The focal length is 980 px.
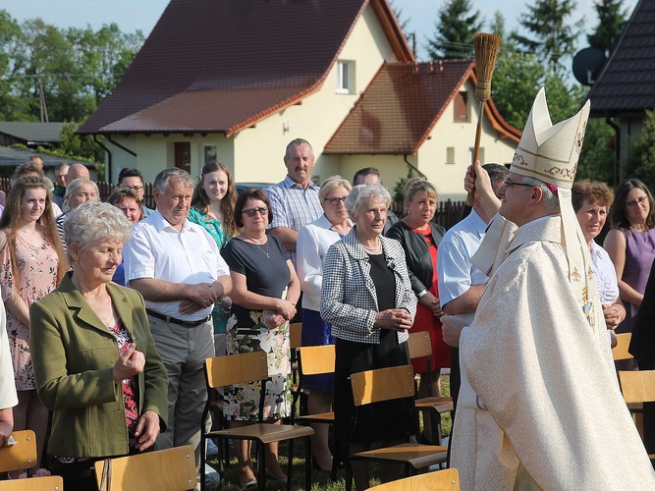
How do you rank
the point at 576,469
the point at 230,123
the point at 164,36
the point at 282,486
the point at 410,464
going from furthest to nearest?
the point at 164,36 → the point at 230,123 → the point at 282,486 → the point at 410,464 → the point at 576,469

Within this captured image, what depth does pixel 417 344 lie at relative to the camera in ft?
21.9

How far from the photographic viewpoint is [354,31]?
32087 millimetres

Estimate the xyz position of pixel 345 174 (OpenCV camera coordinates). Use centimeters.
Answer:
(57, -229, 3159)

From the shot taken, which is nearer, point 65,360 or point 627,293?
point 65,360

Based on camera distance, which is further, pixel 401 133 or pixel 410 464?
pixel 401 133

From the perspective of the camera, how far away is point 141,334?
4453mm

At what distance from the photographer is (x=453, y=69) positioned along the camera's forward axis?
104ft

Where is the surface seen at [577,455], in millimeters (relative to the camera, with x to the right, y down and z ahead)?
(896, 751, 3502)

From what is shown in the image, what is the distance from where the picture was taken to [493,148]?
110 feet

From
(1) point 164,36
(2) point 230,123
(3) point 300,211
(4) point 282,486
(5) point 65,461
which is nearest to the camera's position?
(5) point 65,461

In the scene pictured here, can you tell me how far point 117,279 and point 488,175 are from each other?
2.80 meters

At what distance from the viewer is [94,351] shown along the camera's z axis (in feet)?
13.7

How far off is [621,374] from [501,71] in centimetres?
4280

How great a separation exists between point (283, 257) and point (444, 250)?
71.5 inches

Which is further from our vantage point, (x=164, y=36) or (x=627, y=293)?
(x=164, y=36)

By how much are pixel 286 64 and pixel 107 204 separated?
27888 millimetres

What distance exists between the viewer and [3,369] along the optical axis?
441cm

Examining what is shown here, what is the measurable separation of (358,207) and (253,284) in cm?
102

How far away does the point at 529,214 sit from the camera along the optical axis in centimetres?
382

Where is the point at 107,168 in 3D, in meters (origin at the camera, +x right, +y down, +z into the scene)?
(-7.24, -2.54, 32.34)

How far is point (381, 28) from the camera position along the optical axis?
32.8m

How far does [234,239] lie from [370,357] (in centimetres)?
137
